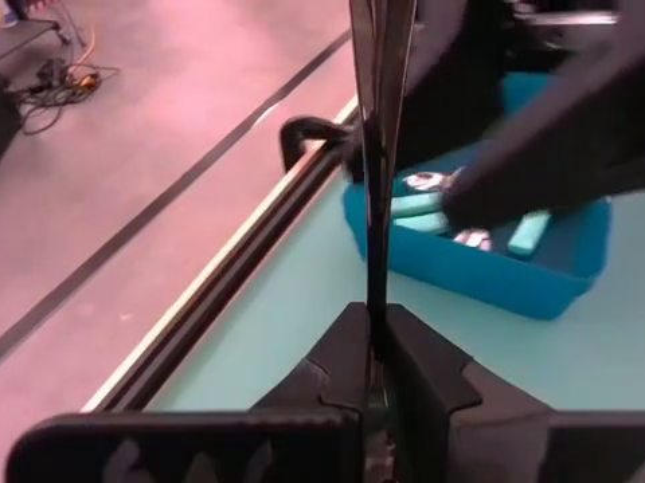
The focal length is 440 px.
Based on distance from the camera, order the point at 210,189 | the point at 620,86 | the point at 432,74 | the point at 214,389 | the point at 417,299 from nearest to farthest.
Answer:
the point at 620,86
the point at 432,74
the point at 214,389
the point at 417,299
the point at 210,189

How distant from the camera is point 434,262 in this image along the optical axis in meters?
0.317

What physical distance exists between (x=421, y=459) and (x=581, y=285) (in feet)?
0.800

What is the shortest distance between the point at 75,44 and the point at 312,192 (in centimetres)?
305.2

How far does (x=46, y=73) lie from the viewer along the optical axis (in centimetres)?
257.0

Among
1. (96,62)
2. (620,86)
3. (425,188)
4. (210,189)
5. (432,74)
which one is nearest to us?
(620,86)

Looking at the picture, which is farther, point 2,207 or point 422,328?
point 2,207

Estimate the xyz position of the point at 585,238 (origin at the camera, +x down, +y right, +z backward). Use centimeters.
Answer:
(-0.3, 20.6, -33.3)

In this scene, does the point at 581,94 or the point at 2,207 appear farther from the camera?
the point at 2,207

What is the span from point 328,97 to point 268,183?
24.51 inches

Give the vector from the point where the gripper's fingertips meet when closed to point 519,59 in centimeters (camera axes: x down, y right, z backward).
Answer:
(-8.2, 5.4, -3.7)

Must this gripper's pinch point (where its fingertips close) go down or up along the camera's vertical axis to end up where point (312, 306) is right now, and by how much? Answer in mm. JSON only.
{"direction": "down", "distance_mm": 32}

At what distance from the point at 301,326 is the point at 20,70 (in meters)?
3.106

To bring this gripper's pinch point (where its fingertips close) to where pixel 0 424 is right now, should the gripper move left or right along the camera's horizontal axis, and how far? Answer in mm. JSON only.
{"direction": "left", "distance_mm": 923}

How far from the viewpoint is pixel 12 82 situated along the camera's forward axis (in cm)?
255.1

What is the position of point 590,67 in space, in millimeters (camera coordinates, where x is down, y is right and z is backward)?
(-34, 53, -84)

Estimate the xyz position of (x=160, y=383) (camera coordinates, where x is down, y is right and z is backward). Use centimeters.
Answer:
(10.4, -11.8, -31.9)

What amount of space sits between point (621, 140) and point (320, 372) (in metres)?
0.076

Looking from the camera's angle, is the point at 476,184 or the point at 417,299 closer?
the point at 476,184

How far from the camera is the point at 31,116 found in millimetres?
2325

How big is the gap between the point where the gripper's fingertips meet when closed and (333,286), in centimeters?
24.8

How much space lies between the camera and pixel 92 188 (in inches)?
73.74

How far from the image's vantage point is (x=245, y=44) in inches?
99.68

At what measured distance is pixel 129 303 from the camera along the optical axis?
1450 mm

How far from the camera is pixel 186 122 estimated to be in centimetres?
210.1

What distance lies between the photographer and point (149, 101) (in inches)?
89.32

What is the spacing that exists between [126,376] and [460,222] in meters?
0.297
